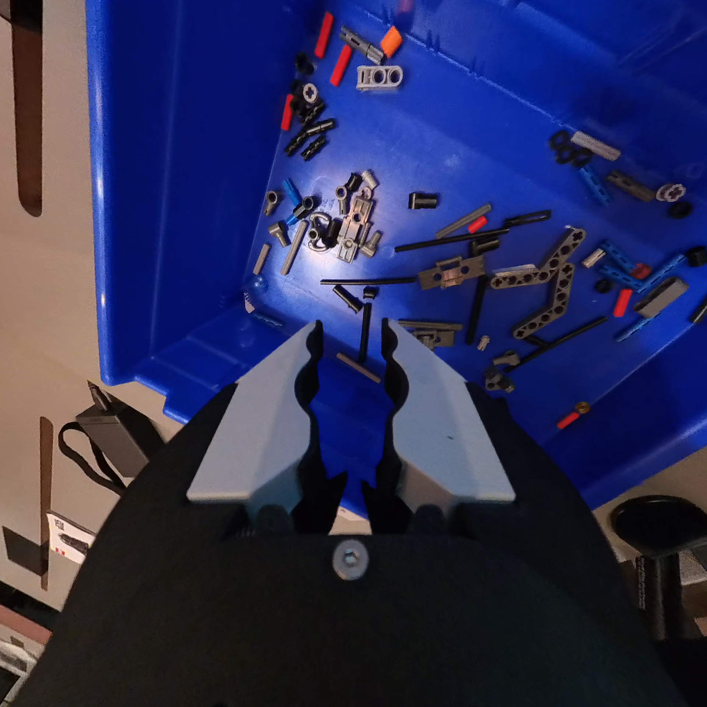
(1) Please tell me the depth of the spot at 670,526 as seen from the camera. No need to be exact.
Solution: It's roughly 0.24 metres from the lens.
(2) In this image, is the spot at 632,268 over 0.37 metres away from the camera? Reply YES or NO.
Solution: NO.
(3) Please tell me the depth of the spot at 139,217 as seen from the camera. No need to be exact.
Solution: Depth: 0.12 metres.
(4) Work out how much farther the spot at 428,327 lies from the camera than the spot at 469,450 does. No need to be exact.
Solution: About 0.13 metres further away.
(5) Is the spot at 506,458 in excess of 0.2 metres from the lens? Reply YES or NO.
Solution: NO.
